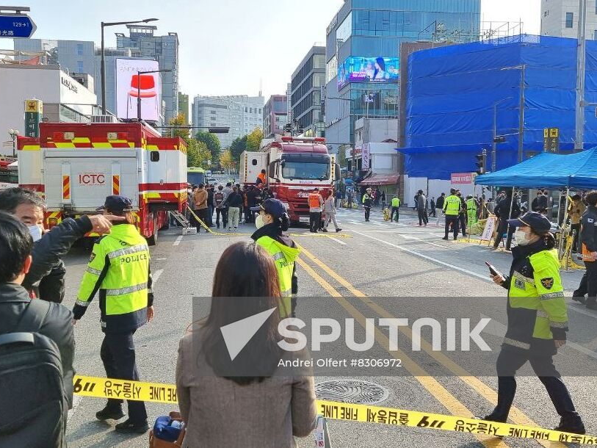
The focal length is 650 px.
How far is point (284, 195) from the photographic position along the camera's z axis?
26.3 metres

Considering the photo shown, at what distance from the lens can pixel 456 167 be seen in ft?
175

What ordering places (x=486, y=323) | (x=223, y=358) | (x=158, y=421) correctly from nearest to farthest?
(x=223, y=358) → (x=158, y=421) → (x=486, y=323)

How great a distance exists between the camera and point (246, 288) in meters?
2.43

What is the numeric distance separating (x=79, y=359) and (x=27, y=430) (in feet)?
15.6

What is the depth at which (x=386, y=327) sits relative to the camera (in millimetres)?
8495

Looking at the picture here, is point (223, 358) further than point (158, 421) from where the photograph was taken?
No

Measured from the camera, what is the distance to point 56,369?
2.43 m

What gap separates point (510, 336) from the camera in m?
5.02

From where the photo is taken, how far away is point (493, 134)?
49.0m

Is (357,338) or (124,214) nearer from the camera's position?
(124,214)

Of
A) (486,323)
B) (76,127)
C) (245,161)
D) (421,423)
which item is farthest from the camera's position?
(245,161)

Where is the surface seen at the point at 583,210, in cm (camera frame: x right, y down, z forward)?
(697, -33, 1580)

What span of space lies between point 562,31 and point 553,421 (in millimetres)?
78822

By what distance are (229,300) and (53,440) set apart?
85 cm

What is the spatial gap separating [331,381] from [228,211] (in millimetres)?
18717

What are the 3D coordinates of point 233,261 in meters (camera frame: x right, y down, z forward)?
(-0.25, 0.14, 2.45)

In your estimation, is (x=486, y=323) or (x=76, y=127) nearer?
(x=486, y=323)

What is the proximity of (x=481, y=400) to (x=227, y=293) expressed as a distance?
398 cm

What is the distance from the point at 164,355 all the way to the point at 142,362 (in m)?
0.31

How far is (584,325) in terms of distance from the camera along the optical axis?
9010 mm

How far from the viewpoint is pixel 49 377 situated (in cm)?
241

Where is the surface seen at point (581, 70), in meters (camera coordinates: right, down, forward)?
(9.37, -5.07, 21.39)
